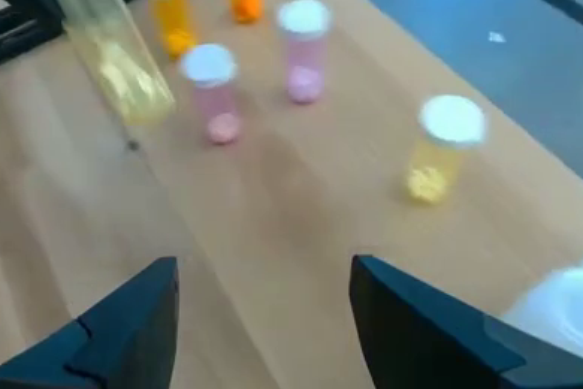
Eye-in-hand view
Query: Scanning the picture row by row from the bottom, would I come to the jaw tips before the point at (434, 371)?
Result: No
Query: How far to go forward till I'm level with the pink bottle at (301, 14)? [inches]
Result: ~7.3 inches
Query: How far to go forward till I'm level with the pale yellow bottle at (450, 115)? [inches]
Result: ~4.7 inches
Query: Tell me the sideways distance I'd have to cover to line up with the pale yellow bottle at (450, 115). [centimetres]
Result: Right by 9.0 centimetres
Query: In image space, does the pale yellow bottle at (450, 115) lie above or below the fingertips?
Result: Above
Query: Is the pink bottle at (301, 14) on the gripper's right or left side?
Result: Right
